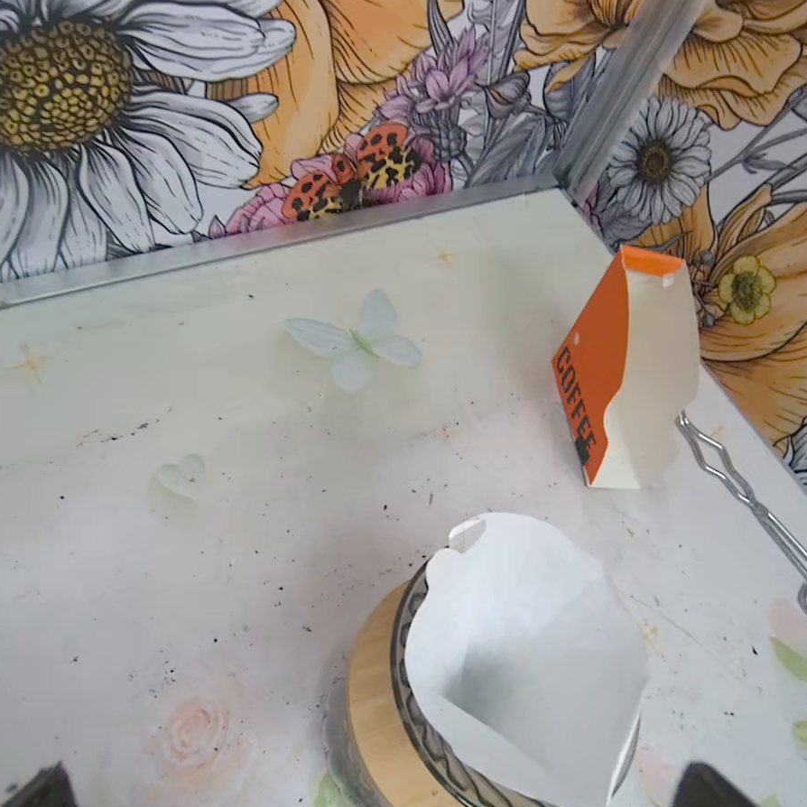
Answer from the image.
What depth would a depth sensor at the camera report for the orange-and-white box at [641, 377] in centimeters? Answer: 45.8 cm
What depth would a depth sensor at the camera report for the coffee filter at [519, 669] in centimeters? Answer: 29.5 cm
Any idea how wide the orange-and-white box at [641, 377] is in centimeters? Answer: 11.6 cm
